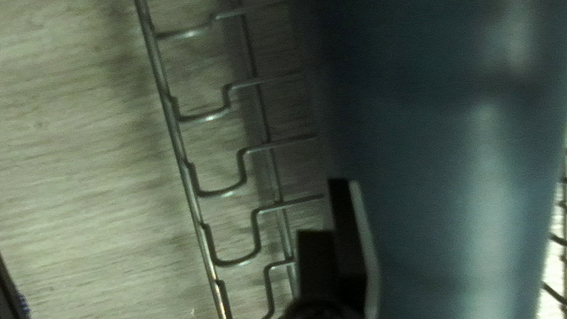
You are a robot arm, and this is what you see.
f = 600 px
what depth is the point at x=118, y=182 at 25.5 centimetres
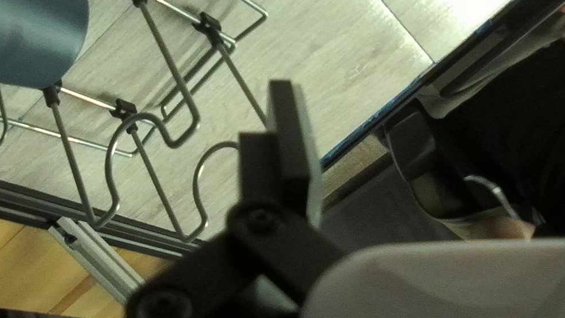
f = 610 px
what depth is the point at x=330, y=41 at 50.3 centimetres
